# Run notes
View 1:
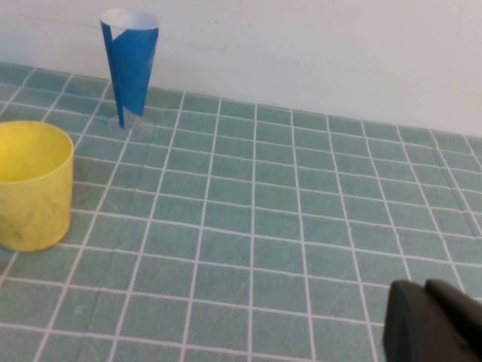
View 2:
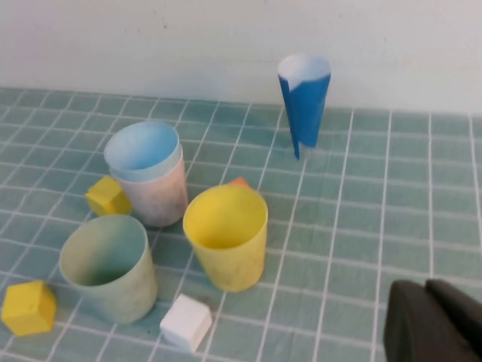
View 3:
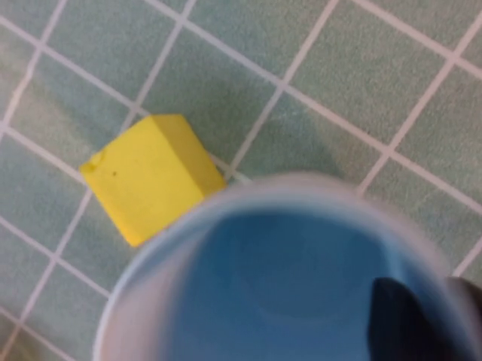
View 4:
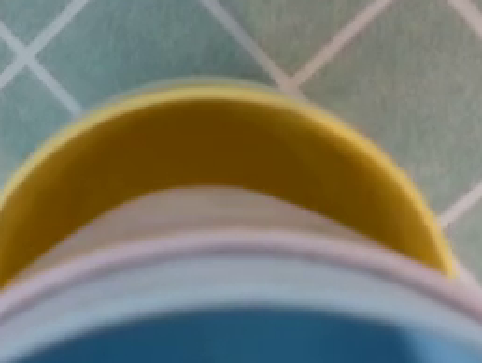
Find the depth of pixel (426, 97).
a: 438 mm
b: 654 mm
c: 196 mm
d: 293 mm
d
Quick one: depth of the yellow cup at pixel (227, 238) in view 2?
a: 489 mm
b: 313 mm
a
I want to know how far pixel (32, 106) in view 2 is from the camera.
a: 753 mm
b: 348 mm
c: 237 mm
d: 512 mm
a
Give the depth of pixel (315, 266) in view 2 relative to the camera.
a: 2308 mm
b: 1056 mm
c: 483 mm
c
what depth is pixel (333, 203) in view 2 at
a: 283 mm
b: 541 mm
b
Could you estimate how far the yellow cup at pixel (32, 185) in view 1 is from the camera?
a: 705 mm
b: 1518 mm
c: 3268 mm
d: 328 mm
d
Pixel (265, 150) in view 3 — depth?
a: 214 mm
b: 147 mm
a
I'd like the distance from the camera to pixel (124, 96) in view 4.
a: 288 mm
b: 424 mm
a
